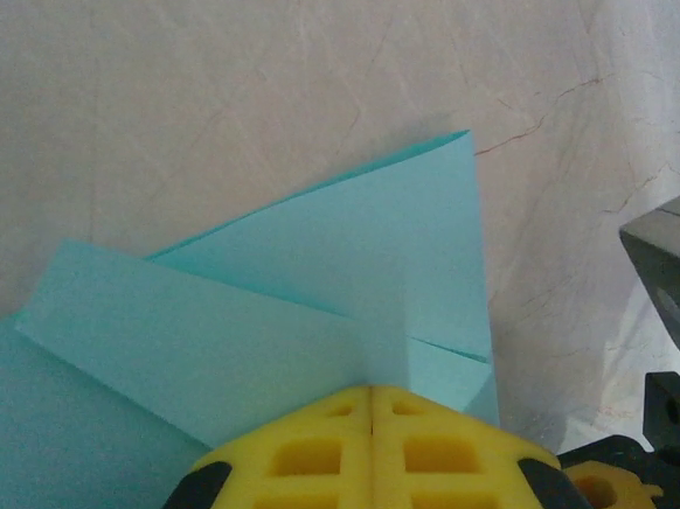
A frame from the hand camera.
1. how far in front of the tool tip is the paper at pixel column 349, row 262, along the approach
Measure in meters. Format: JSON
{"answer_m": 0.008}
